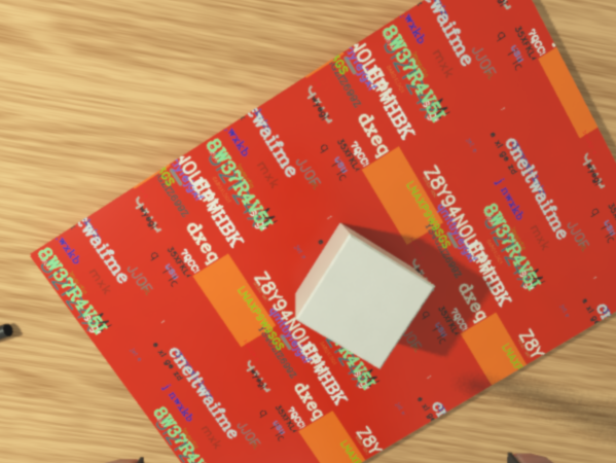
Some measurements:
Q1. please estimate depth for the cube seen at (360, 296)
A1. roughly 17 cm

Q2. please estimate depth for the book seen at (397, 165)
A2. roughly 20 cm

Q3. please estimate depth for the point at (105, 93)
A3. roughly 21 cm

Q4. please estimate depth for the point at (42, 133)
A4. roughly 21 cm

